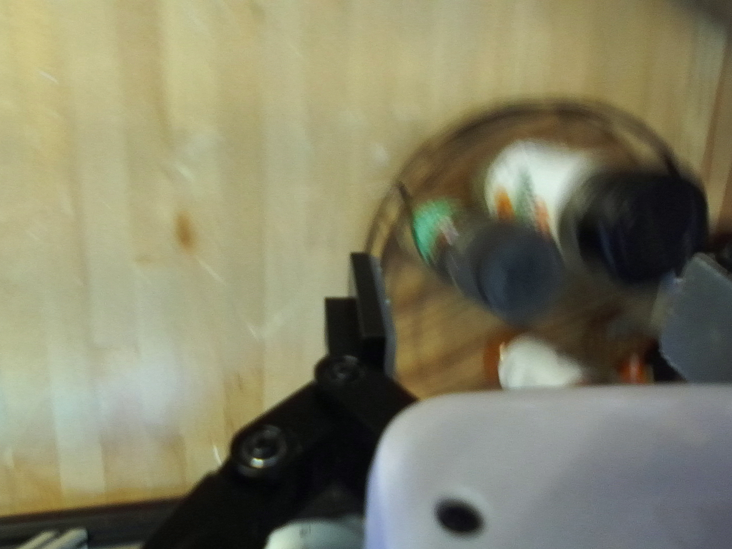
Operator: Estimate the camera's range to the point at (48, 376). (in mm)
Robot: 332 mm
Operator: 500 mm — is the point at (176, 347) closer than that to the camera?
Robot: yep
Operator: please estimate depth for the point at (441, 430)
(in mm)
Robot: 77 mm
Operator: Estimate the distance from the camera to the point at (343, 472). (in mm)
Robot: 109 mm
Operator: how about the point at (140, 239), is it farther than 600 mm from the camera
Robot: nope
